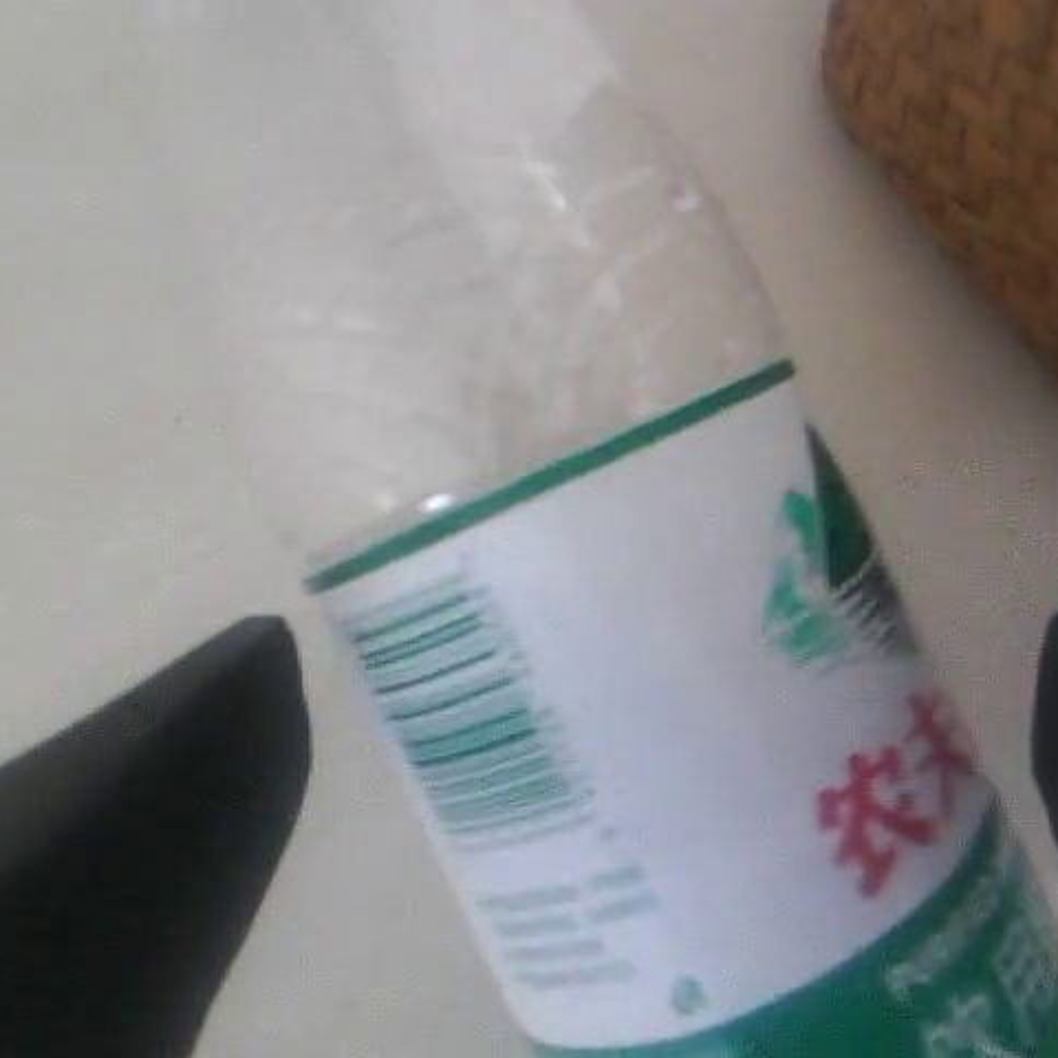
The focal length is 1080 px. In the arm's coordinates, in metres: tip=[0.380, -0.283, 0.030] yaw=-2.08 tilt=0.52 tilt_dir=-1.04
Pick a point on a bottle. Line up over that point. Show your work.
Bottle: pixel (642, 728)
Spot straight below the gripper: (696, 768)
Error right in the image ~ -0.013 m
Error up in the image ~ 0.009 m
Image right, in the arm's axes = (cos(yaw), sin(yaw)) = (cos(-2.08), sin(-2.08)) = (-0.487, -0.873)
Image up, in the arm's axes = (-sin(yaw), cos(yaw)) = (0.873, -0.487)
Move = error right * image right + error up * image up = -0.013 * (-0.487, -0.873) + 0.009 * (0.873, -0.487) = (0.014, 0.007) m
New position = tip + move = (0.380, -0.283) + (0.014, 0.007) = (0.394, -0.276) m
Length of the move = sqrt(0.014**2 + 0.007**2) = 0.016 m
Already lined up (within 0.02 m)? 0.016 < 0.02, so yes
